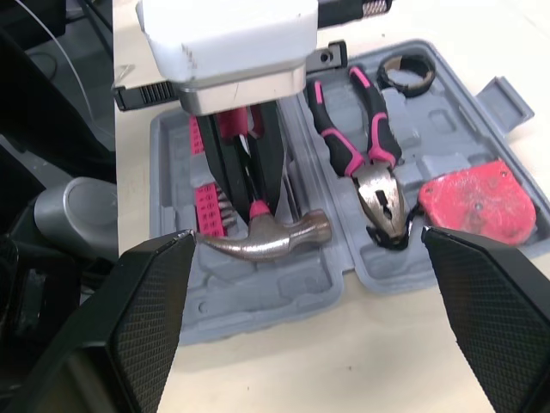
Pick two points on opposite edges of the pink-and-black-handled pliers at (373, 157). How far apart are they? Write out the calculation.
Actual size ~ 4.8 cm
Edges: (335, 171), (401, 148)
Apparent size = sqrt((401 - 335)**2 + (171 - 148)**2) = 70 px
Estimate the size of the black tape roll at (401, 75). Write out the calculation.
Actual size ~ 4.3 cm
Edges: (377, 75), (434, 75)
Apparent size = 434 - 377 = 57 px
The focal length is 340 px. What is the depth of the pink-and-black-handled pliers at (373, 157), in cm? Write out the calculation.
Depth = focal length * actual size / apparent size = 340 * 4.8 / 70 = 23.3 cm
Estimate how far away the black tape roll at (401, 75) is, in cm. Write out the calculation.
Depth = focal length * actual size / apparent size = 340 * 4.3 / 57 = 25.6 cm
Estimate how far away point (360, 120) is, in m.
0.260
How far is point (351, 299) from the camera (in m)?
0.202
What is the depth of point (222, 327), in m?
0.195
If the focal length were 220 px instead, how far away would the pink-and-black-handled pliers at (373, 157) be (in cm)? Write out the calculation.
Depth = focal length * actual size / apparent size = 220 * 4.8 / 70 = 15.1 cm
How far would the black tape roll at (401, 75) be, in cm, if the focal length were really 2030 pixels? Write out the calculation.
Depth = focal length * actual size / apparent size = 2030 * 4.3 / 57 = 153.1 cm
